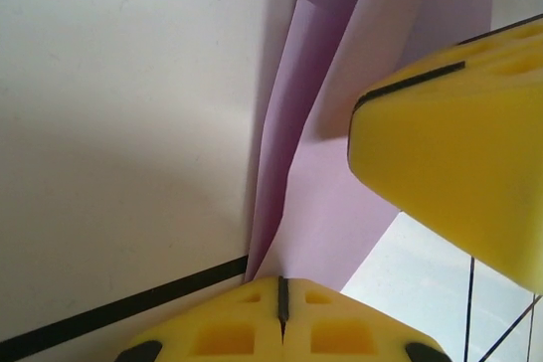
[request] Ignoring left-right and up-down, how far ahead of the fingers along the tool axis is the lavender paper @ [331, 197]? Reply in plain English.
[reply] The lavender paper @ [331, 197] lies ahead of the gripper tips, along the gripper axis, by 2.1 centimetres.
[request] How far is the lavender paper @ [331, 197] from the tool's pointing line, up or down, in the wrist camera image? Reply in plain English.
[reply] In tool coordinates, the vertical delta from the gripper's pointing axis to the lavender paper @ [331, 197] is 1.5 centimetres up.
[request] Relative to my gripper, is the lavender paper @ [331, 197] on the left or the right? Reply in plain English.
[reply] Relative to my fingers, the lavender paper @ [331, 197] is on my right.
